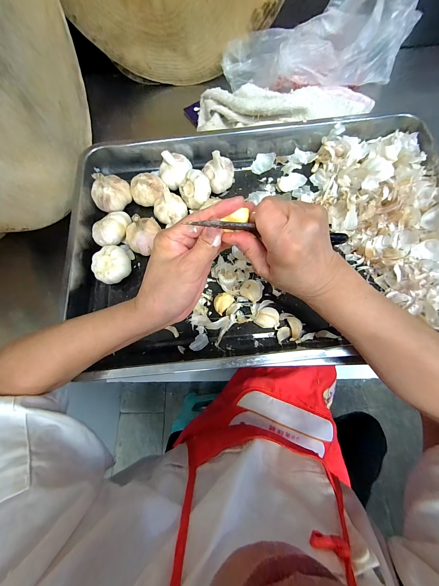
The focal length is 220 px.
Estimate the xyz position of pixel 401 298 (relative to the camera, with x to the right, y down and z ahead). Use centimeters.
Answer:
(25.6, 0.8, 31.7)

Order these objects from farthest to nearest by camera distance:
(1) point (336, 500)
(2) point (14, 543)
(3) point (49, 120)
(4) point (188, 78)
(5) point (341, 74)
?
1. (4) point (188, 78)
2. (5) point (341, 74)
3. (3) point (49, 120)
4. (1) point (336, 500)
5. (2) point (14, 543)

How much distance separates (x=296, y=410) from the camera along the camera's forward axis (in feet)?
1.353

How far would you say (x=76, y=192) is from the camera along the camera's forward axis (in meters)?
0.367

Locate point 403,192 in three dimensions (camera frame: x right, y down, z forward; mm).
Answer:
(277, -152, 339)

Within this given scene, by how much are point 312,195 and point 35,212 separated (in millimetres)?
428

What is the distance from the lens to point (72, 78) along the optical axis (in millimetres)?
401

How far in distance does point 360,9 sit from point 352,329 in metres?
0.508

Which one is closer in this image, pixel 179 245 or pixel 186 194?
pixel 179 245

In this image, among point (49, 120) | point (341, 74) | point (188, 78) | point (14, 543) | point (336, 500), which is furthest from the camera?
point (188, 78)

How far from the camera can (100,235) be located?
1.123 ft

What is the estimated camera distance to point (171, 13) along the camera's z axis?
402mm

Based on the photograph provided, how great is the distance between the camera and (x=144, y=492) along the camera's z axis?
187 mm

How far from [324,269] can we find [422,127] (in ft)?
1.196

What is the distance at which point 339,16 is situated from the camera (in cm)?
37.3

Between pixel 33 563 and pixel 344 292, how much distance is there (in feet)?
0.954

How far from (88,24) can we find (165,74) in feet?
0.475

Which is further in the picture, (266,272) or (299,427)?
(299,427)

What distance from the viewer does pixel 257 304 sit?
0.339 meters

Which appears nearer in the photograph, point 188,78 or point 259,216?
point 259,216

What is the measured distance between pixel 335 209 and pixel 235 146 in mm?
227

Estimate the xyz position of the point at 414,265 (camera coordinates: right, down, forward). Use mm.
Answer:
(269, -37, 309)

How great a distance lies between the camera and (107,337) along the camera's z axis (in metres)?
0.225
